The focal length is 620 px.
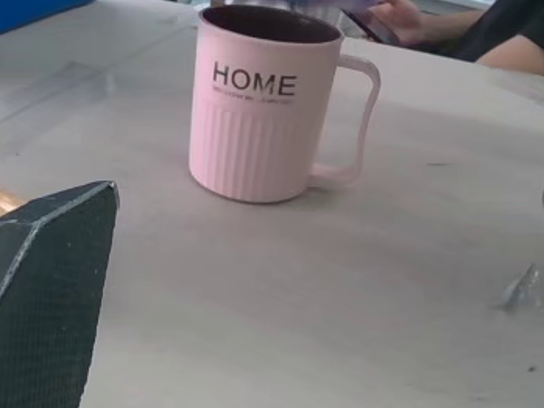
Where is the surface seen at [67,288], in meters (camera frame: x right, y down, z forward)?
(-0.026, 0.011, 0.080)

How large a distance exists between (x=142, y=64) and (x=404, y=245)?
307 millimetres

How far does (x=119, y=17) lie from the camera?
658 millimetres

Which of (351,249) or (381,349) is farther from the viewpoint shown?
(351,249)

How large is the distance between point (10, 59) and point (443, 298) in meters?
0.40

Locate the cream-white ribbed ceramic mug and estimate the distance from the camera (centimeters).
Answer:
[259,106], 31.5 centimeters

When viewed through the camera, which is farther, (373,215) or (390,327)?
(373,215)

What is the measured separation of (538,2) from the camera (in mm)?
856

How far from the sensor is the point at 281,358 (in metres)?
0.25

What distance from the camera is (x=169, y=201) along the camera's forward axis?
0.34 m

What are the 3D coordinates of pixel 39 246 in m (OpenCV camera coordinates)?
(-0.027, 0.005, 0.073)

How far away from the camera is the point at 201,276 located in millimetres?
289

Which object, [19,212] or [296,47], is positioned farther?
[296,47]

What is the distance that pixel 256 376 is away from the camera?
0.789 feet

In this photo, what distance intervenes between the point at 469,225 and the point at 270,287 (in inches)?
5.54

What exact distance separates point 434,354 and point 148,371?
118 mm

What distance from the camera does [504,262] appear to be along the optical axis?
1.086ft

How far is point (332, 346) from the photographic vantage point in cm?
25.9
